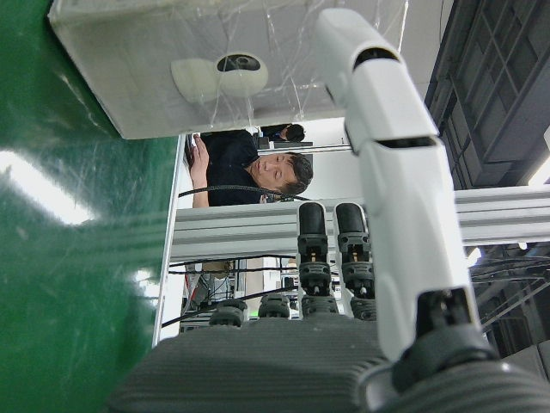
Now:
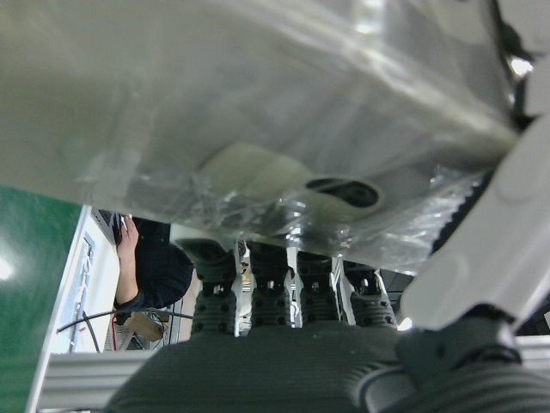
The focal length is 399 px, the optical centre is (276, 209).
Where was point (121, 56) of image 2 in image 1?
out of view
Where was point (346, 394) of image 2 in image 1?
moved
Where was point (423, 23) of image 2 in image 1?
out of view
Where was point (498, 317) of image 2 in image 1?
on the gripper
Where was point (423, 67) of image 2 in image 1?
out of view
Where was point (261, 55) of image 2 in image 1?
out of view
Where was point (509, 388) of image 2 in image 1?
on the gripper
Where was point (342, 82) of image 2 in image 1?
out of view
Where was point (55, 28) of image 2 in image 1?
out of view
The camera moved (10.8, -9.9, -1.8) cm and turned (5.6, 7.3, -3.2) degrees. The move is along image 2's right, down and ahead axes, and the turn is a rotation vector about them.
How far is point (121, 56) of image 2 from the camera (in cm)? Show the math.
In image 1: out of view, so can't triangulate
Depth ≈ 8.5 cm
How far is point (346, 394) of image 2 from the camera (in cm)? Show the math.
In image 1: it moved, so can't triangulate
Depth ≈ 9.8 cm
